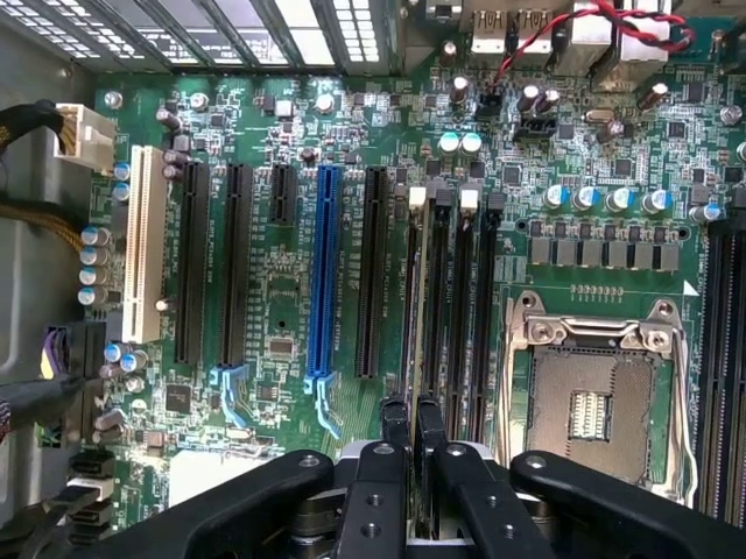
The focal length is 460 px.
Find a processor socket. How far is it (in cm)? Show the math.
Pixel: (596, 409)
Edge pixels: (499, 392), (686, 402)
Size in the image = √((686 - 499)² + (402 - 392)²) = 187 px
True size ≈ 7.5 cm
Depth = focal length × true size / size in the image = 460 × 7.5 / 187 = 18.4 cm
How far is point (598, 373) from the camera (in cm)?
19.2
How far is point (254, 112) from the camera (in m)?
0.207
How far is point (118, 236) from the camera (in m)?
0.211
